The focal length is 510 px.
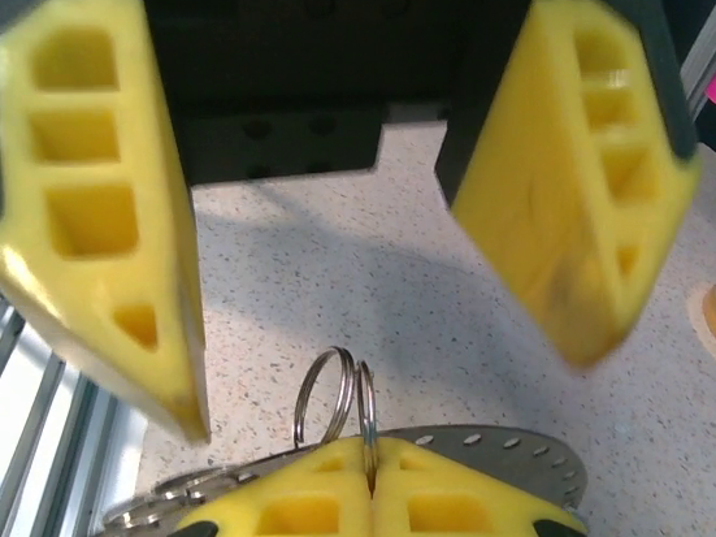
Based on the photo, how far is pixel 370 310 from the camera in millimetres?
361

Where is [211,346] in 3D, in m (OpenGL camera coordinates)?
(-0.090, -0.048, -0.313)

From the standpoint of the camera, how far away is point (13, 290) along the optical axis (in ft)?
0.210

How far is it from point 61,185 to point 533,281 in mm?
82

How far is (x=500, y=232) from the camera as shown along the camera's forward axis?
0.112 meters

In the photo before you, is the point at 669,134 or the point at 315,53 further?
the point at 315,53

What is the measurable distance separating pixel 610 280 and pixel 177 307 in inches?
2.54

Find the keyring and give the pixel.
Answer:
(368, 415)

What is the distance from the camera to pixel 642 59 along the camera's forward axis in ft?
0.299

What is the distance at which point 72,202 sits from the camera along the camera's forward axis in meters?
0.067

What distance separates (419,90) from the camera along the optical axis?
126 mm

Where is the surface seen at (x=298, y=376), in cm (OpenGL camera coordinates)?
(-3.6, -6.5, -30.6)

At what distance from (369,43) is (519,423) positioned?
258 millimetres

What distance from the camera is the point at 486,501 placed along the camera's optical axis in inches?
2.67

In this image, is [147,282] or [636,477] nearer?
[147,282]

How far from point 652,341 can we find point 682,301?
7.6cm

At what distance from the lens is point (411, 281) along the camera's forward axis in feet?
1.288

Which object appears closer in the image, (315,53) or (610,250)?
(610,250)
